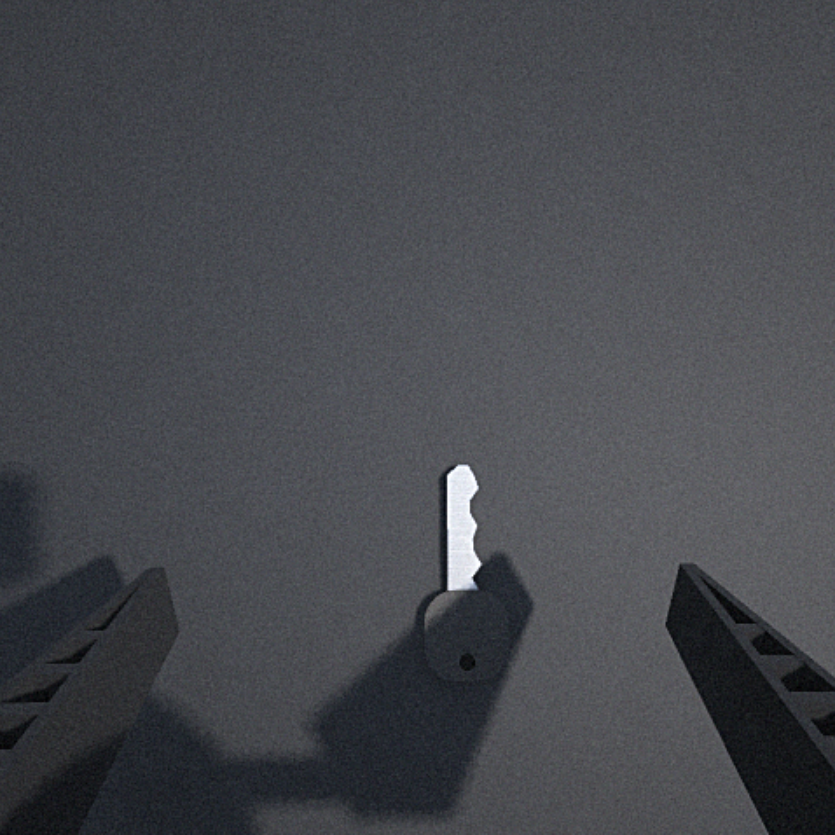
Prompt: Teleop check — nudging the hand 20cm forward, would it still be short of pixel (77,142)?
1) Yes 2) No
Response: 2) No

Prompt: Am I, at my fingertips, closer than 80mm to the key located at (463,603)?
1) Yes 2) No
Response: 1) Yes

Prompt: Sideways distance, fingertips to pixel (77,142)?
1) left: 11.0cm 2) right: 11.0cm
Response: 1) left: 11.0cm

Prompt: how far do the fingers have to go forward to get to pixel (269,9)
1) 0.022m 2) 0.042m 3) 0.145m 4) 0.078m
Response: 3) 0.145m

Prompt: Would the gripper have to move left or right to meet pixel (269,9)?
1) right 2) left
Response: 2) left

